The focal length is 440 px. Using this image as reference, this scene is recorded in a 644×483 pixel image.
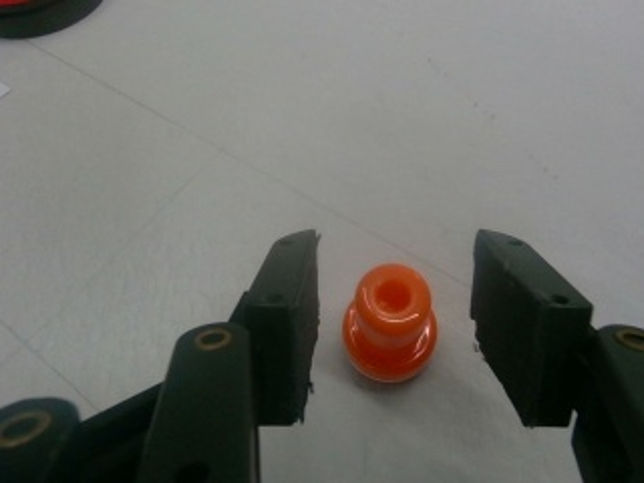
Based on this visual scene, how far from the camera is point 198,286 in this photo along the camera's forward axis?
0.486 ft

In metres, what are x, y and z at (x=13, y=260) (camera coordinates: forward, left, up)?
(0.161, 0.108, -0.007)

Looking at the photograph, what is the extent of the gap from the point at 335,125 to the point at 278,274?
0.354ft

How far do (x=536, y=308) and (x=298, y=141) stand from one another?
0.124 m

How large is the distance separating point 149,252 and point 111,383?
0.144 feet

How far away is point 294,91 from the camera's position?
0.187m

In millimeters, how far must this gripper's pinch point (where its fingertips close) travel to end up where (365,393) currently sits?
41

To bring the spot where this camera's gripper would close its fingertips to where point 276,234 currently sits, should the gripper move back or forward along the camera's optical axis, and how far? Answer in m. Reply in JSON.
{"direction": "forward", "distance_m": 0.043}

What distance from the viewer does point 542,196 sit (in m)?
0.151

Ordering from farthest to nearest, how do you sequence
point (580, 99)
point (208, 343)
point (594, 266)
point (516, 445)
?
1. point (580, 99)
2. point (594, 266)
3. point (516, 445)
4. point (208, 343)

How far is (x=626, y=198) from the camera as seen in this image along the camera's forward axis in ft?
0.482

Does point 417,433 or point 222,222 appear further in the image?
point 222,222

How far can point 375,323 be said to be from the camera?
0.328 ft

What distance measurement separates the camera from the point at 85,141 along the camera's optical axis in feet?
0.609

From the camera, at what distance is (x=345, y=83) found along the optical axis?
18.6cm

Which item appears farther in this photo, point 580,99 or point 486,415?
point 580,99

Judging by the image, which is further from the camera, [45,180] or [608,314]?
[45,180]

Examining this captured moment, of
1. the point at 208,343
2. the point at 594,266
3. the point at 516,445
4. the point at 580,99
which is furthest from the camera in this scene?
the point at 580,99

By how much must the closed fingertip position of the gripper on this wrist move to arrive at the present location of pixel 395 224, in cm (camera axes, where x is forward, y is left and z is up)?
(4.0, -0.8, 1.2)

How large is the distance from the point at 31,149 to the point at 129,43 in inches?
2.70

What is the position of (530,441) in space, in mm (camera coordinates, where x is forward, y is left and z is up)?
(115, -57, -55)

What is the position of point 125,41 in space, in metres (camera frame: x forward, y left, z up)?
(0.215, 0.093, 0.095)

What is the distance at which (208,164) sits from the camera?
0.567 feet

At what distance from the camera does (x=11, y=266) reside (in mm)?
160

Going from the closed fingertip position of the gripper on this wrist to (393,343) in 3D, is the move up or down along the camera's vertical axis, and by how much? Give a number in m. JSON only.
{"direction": "down", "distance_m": 0.018}

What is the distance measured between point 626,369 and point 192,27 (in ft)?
0.736
